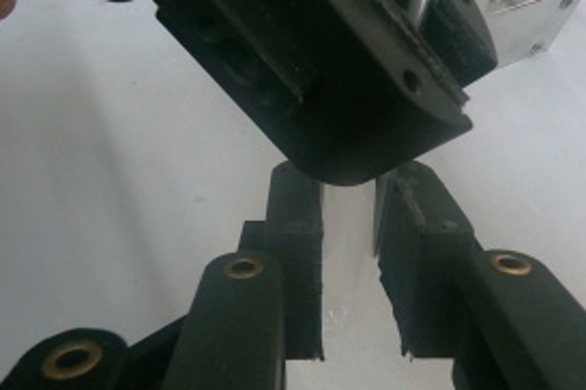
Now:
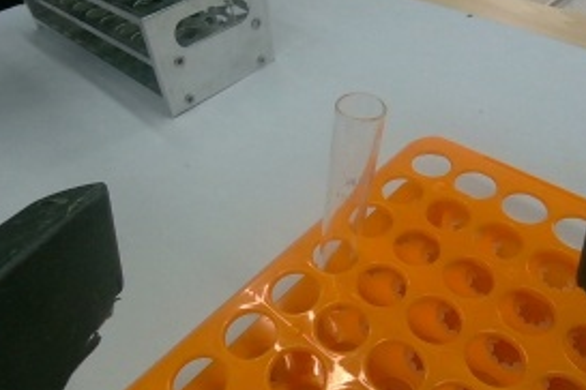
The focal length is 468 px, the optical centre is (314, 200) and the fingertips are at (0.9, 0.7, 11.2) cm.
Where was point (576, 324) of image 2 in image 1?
out of view
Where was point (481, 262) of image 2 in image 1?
out of view
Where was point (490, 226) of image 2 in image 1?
out of view
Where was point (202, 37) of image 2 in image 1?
[511, 6]
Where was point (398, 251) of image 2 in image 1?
out of view
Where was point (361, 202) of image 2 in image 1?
out of view
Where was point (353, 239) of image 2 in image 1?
out of view
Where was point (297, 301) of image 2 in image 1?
out of view
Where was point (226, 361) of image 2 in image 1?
out of view
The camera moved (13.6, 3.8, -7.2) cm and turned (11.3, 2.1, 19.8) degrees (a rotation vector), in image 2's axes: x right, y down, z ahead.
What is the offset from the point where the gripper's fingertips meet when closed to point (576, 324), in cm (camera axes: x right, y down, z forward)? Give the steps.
Match in image 1: out of view, so can't triangulate
Estimated depth ~ 15.3 cm
Right of the camera = (x - centre x) * depth / focal length = (576 - 314) * 15.3 / 468 = 8.6 cm
Down from the camera = (y - centre y) * depth / focal length = (324 - 200) * 15.3 / 468 = 4.1 cm
Offset = (right, down, depth) - fingertips = (8.6, 4.1, 15.3) - (0.9, 0.7, 11.2) = (7.7, 3.4, 4.1) cm
If I closed now, would that point be between the fingertips? no
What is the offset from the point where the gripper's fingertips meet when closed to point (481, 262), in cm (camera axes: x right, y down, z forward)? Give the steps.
Match in image 1: out of view, so can't triangulate
Estimated depth ~ 17.3 cm
Right of the camera = (x - centre x) * depth / focal length = (481 - 314) * 17.3 / 468 = 6.2 cm
Down from the camera = (y - centre y) * depth / focal length = (262 - 200) * 17.3 / 468 = 2.3 cm
Offset = (right, down, depth) - fingertips = (6.2, 2.3, 17.3) - (0.9, 0.7, 11.2) = (5.3, 1.6, 6.1) cm
If I closed now, would that point be between the fingertips? no
